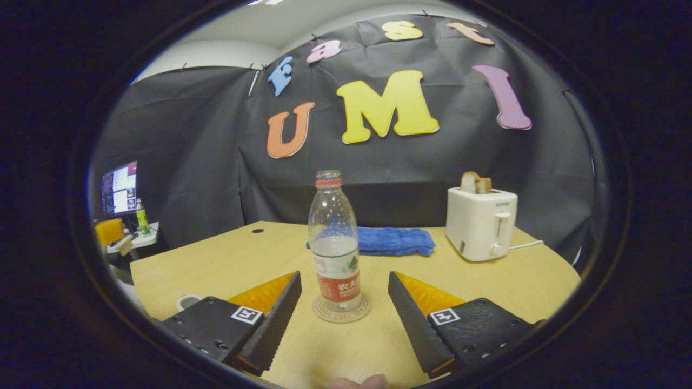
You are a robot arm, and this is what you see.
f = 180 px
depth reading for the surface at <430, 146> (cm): 48.2
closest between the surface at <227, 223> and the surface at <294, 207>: surface at <294, 207>
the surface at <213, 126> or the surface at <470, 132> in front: surface at <470, 132>
